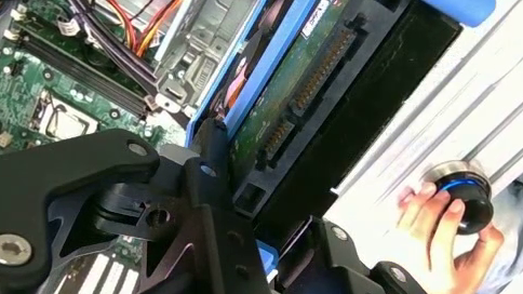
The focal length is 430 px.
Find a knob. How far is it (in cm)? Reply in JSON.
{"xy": [461, 178], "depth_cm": 43.2}
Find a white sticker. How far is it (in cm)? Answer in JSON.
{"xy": [324, 2], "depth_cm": 12.2}
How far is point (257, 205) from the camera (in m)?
0.13
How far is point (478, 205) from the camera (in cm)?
41.6
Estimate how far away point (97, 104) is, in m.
0.43
